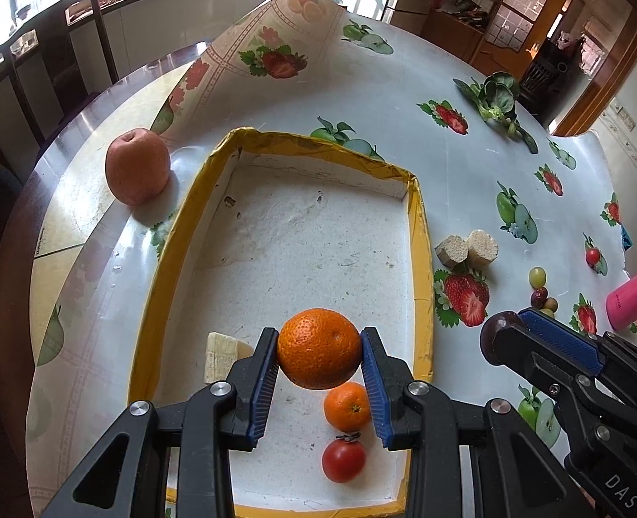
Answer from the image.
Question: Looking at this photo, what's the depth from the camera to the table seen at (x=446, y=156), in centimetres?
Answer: It's 31 centimetres away.

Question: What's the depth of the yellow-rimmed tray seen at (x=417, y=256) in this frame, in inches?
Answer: Roughly 9 inches.

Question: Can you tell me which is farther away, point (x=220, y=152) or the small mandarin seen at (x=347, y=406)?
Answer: Farther: point (x=220, y=152)

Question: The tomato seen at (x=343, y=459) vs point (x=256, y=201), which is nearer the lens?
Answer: The tomato seen at (x=343, y=459) is nearer.

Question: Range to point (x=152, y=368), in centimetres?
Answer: Estimated at 15 centimetres.

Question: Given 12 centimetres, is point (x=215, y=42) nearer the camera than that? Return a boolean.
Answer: False

